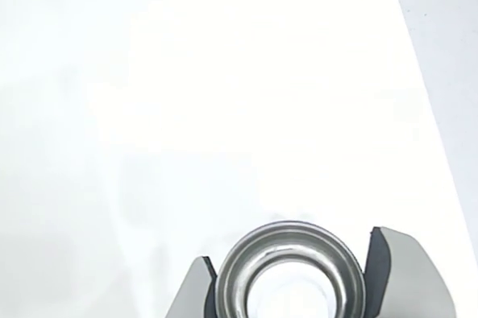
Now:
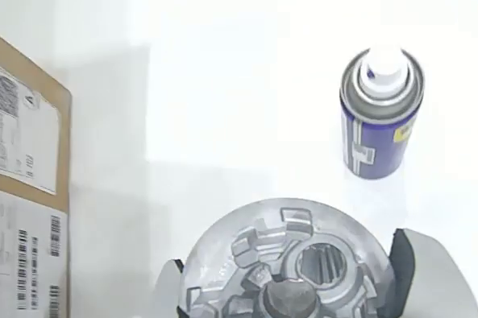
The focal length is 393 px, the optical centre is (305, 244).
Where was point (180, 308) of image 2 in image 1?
moved
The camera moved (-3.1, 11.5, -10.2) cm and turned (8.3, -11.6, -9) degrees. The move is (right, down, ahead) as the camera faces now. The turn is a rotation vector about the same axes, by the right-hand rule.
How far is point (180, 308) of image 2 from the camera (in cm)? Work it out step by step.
Same point in image 1: it moved, so can't triangulate
Depth ≈ 10.1 cm
